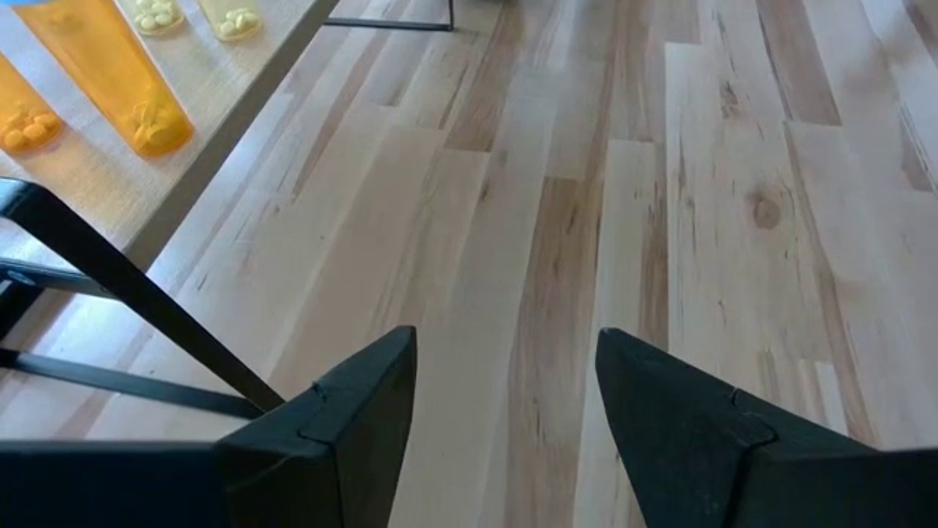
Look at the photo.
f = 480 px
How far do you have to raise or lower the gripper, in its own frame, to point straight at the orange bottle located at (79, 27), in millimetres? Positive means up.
75
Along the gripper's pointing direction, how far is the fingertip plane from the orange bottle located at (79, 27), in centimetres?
6
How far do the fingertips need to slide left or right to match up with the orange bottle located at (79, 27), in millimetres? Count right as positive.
-129
